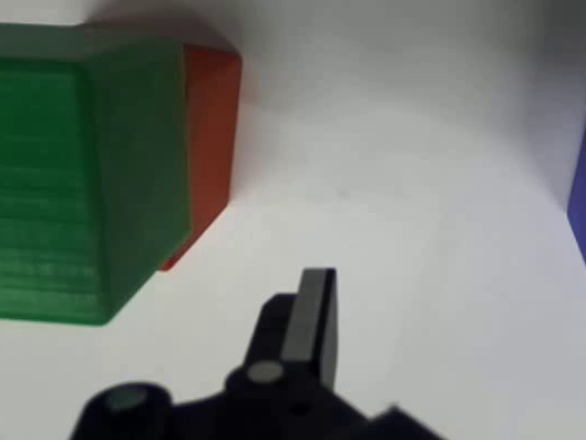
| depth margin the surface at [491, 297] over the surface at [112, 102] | 9.7cm |
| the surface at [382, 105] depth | 22.4cm |
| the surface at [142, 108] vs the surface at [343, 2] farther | the surface at [343, 2] |
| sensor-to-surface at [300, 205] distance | 24.1cm |
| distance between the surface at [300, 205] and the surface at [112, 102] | 10.7cm |
